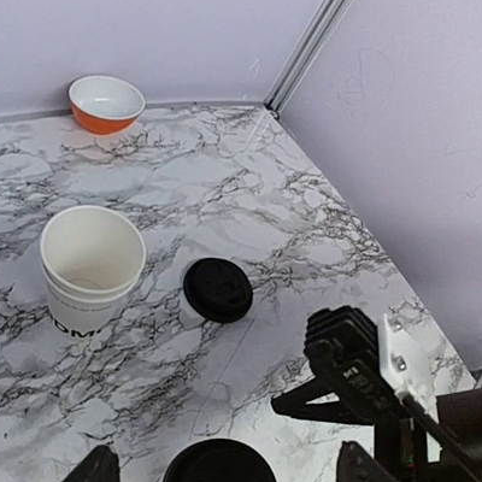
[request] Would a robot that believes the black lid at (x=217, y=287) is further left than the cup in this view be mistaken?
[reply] Yes.
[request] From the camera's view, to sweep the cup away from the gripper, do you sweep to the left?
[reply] Yes.
